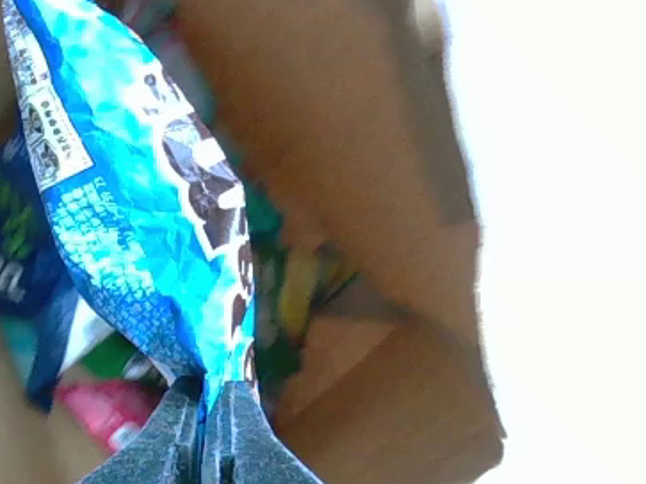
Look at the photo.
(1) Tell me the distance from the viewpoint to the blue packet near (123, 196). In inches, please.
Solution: The blue packet near (123, 196) sits about 5.1 in away.
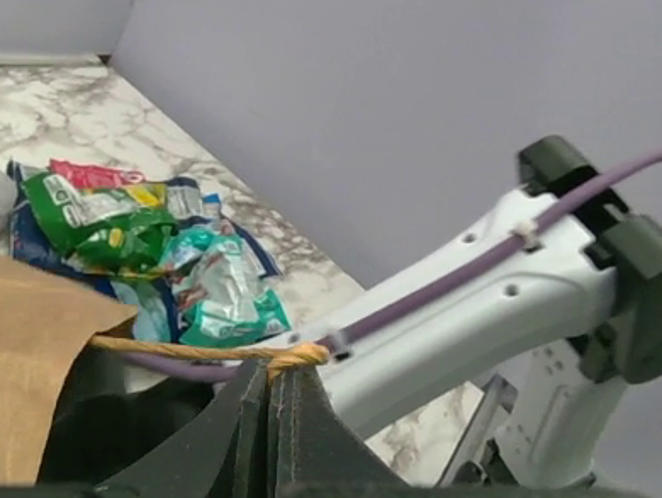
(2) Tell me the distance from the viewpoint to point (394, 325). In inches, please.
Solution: Point (394, 325) sits about 11.7 in away.
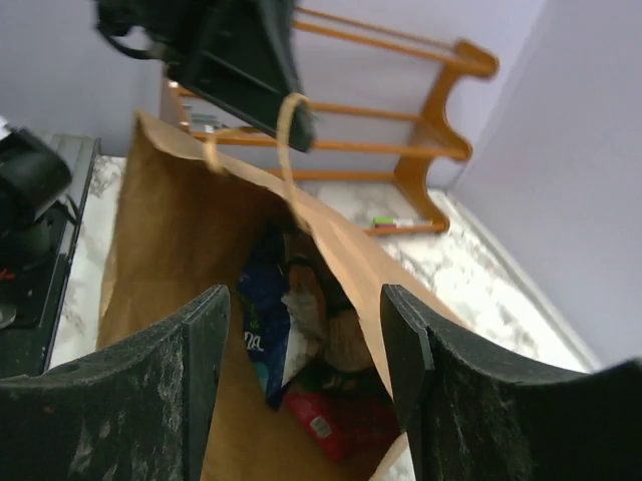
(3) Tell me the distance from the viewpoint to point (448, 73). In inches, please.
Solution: Point (448, 73) sits about 27.5 in away.
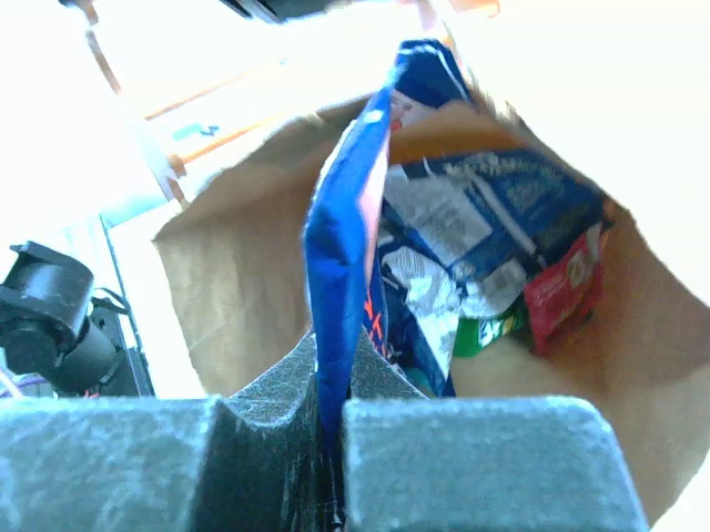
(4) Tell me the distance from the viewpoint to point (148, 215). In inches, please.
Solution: Point (148, 215) sits about 25.0 in away.
